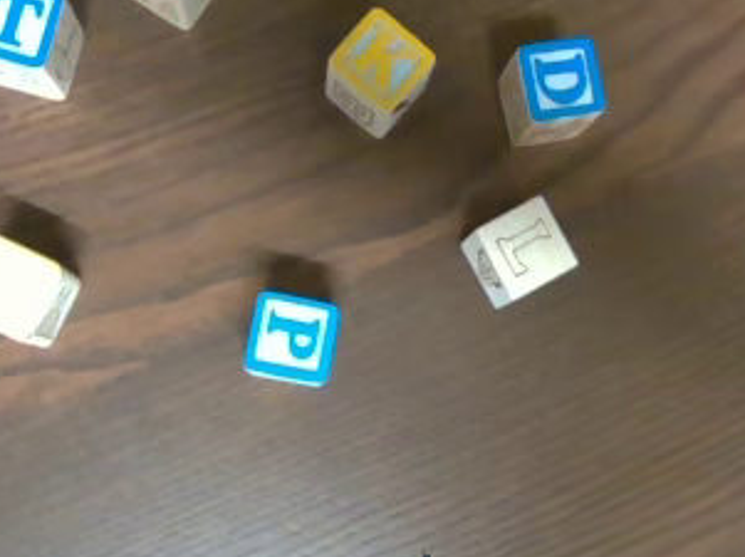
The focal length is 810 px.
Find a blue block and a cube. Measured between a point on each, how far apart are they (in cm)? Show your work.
Blue block: at (293, 323), depth: about 29.3 cm
Cube: at (382, 63), depth: about 30.3 cm
Offset across the image: about 10.4 cm
Depth offset = 30.3 - 29.3 = 1.0 cm
Straight-line distance = sqrt(offset across the image^2 + depth offset^2) = sqrt(10.4^2 + 1.0^2) = 10.4 cm
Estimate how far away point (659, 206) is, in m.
0.348
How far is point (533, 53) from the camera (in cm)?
31.0
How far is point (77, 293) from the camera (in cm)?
31.4
